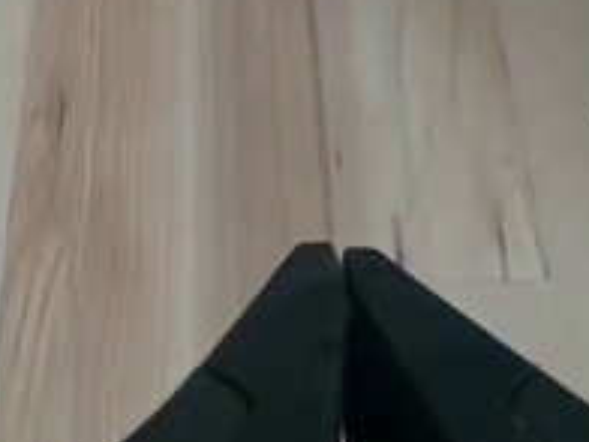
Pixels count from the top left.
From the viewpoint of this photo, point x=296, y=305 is 89 mm away.
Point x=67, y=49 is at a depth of 250 mm.
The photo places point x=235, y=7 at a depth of 266 mm.
